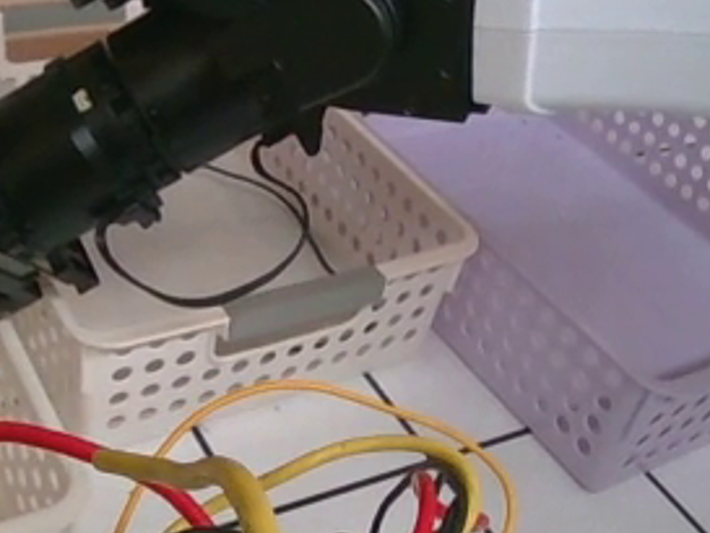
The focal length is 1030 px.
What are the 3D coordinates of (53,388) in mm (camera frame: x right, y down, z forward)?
(-134, 54, 447)

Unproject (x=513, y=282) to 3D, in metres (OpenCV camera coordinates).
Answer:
(0.075, 0.008, 0.499)

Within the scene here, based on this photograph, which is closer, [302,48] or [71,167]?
[302,48]

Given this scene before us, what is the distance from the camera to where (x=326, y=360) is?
0.50m

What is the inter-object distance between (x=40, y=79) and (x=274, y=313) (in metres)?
0.15

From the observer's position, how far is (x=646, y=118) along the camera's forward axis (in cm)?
72.6

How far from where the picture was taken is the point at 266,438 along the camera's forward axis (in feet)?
1.59

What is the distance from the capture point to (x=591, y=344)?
1.530 ft

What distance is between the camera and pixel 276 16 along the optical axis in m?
0.29

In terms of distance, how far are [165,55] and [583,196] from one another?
17.90 inches

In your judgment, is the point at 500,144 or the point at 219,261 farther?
the point at 500,144

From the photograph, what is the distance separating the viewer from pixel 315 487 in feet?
1.53

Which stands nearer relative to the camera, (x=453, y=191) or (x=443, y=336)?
(x=443, y=336)

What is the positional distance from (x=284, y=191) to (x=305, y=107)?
1.079 ft

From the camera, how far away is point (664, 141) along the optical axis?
2.359 feet

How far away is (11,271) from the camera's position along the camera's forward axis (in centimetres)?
35.7

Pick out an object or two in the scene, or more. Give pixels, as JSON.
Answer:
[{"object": "black cable", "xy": [193, 300]}]

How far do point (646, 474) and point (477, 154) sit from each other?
0.29 meters
